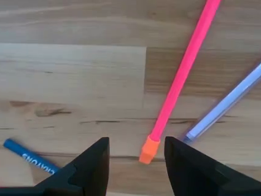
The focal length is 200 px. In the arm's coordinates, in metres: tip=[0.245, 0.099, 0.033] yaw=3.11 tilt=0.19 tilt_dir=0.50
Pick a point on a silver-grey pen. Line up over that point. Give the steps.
Silver-grey pen: pixel (252, 78)
Going straight down, the gripper lands at: (145, 110)
Error right in the picture: about 0.066 m
Error up in the picture: about 0.027 m
Picture right, in the arm's axes = (cos(yaw), sin(yaw)) = (cos(3.11), sin(3.11)) = (-1.000, 0.032)
Picture up, in the arm's axes = (-sin(yaw), cos(yaw)) = (-0.032, -1.000)
Move = error right * picture right + error up * picture up = 0.066 * (-1.000, 0.032) + 0.027 * (-0.032, -1.000) = (-0.067, -0.025) m
Goal = tip + move = (0.245, 0.099) + (-0.067, -0.025) = (0.178, 0.074) m
Length of the move = sqrt((-0.067)^2 + (-0.025)^2) = 0.072 m
Already lined up (within 0.02 m)? 0.072 >= 0.02, so no
